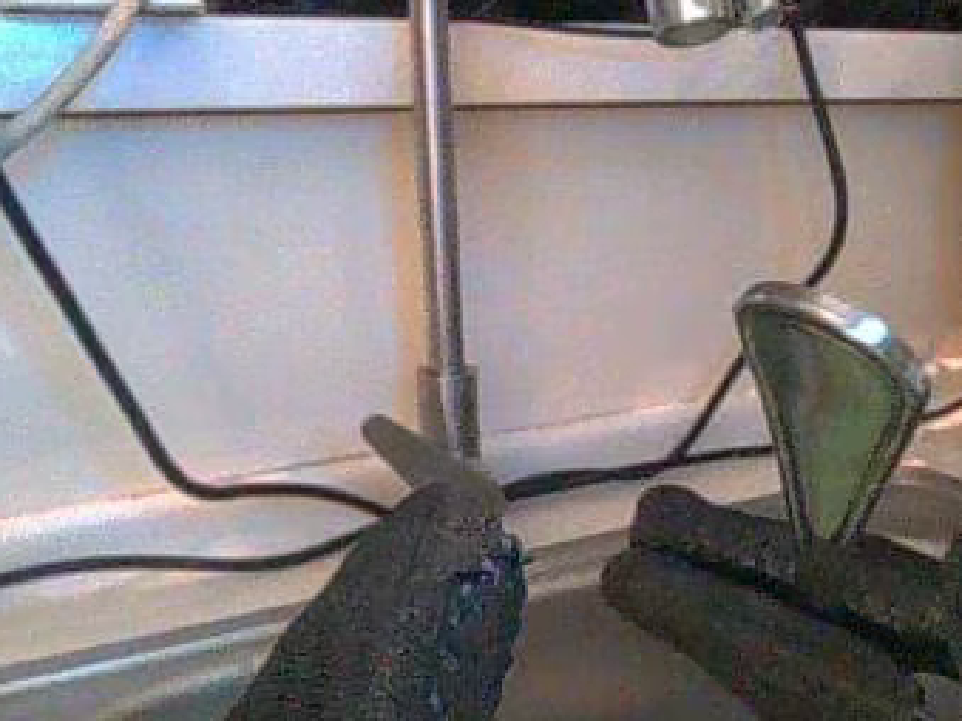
Estimate the spoon bowl @ 832,390's real width, not how big it looks in the image.
about 3.1 centimeters
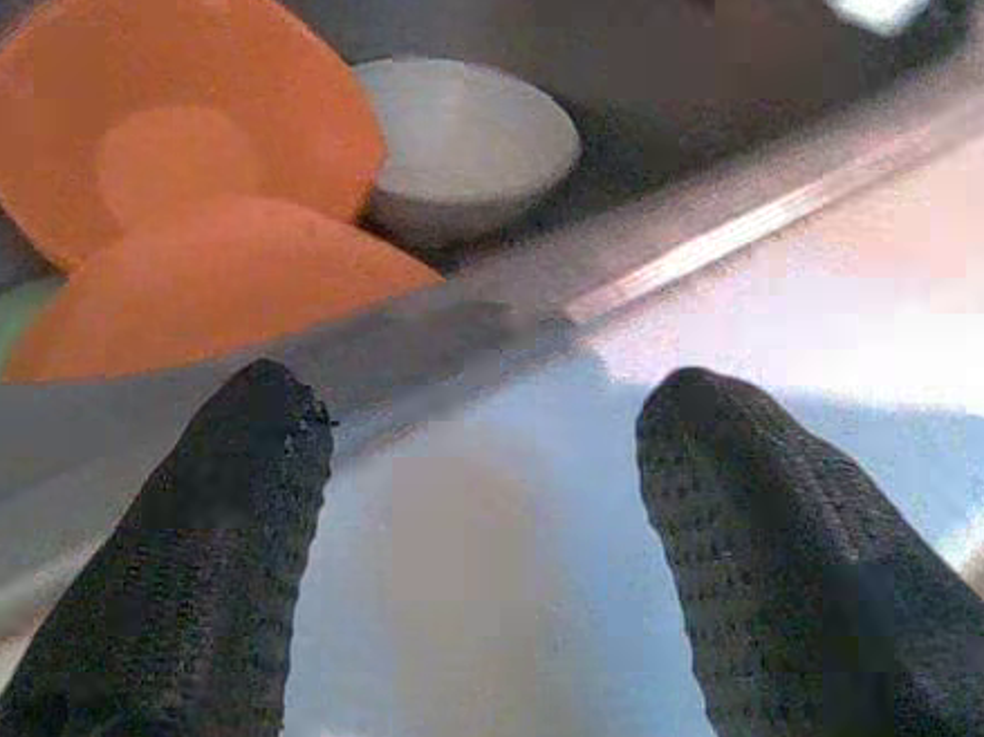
Estimate the white bowl @ 467,142's real width, not how big it looks in the image.
about 11.4 centimeters
